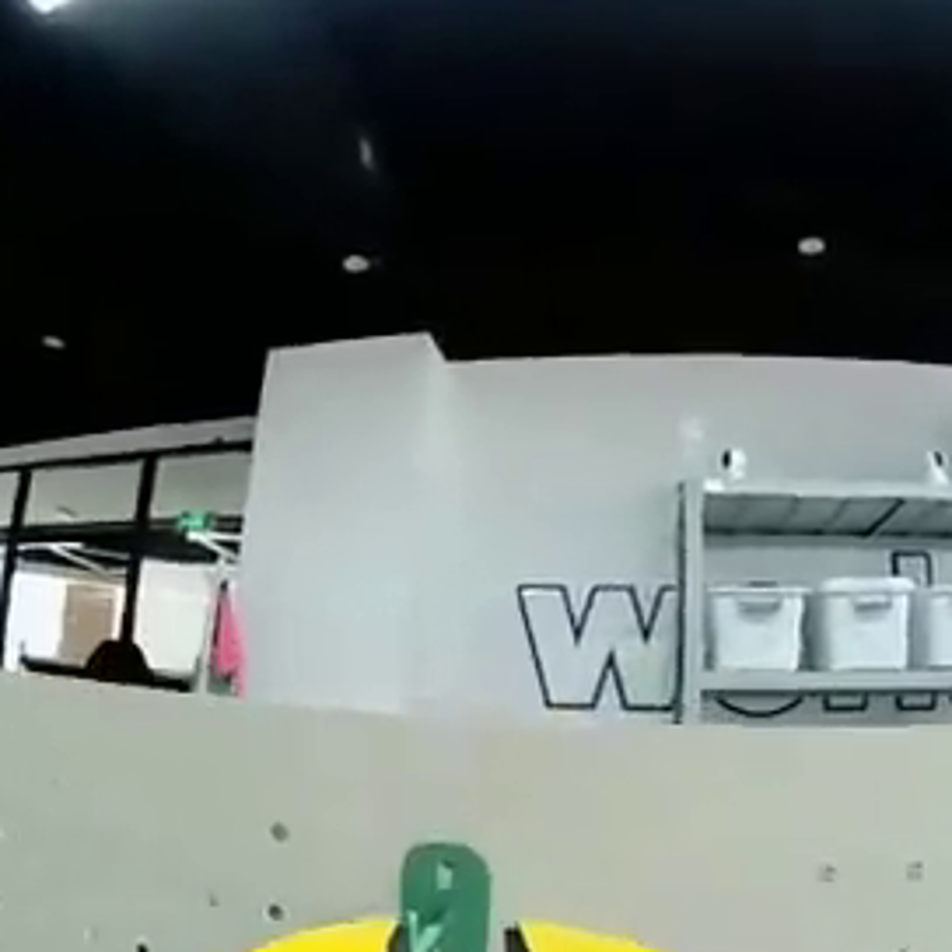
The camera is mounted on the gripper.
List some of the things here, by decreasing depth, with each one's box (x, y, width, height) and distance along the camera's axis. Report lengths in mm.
1. white storage bin: [707, 584, 101, 88], 1972 mm
2. white storage bin: [808, 578, 106, 94], 1885 mm

